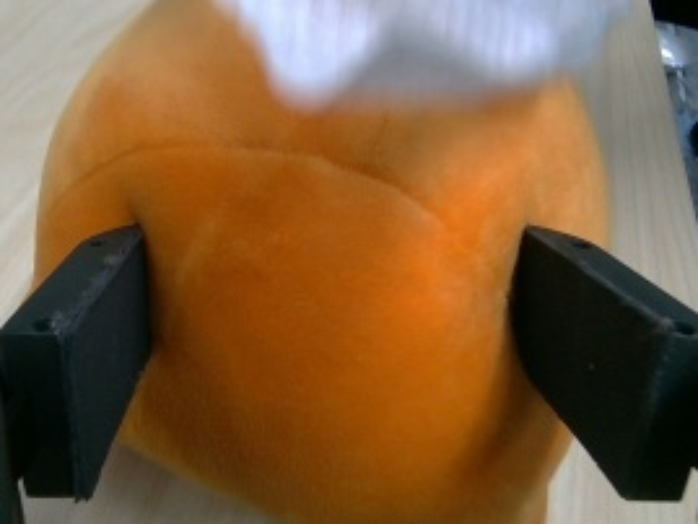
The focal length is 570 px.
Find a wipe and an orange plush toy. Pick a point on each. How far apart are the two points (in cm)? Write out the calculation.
Wipe: pixel (369, 16), depth ≈ 8.3 cm
Orange plush toy: pixel (338, 400), depth ≈ 8.2 cm
Difference in the image plane ≈ 5.7 cm
Depth difference = 8.3 − 8.2 = 0.1 cm
Total distance = √(difference in the image plane² + depth difference²) = √(5.7² + 0.1²) = 5.7 cm
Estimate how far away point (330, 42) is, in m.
0.083
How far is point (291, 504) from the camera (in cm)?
9.0
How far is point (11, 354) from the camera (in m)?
0.066
